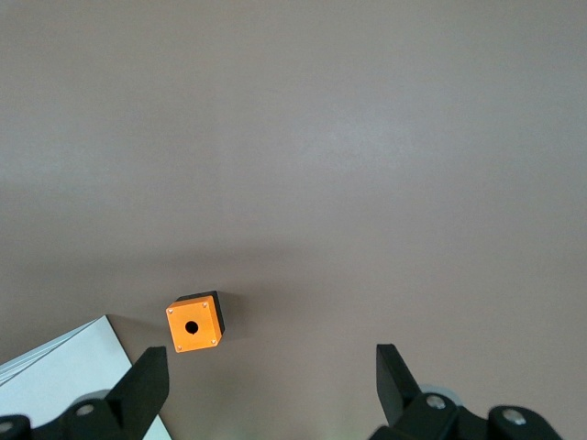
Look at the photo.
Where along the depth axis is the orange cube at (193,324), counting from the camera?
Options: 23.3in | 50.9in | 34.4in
23.3in
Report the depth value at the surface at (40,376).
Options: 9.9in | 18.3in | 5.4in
18.3in
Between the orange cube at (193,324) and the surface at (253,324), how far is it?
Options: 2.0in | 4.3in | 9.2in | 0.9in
4.3in
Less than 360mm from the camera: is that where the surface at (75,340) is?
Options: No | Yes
No
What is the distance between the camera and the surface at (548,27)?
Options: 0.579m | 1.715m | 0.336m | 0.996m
0.579m
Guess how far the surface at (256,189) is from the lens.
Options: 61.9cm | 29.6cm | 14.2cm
61.9cm
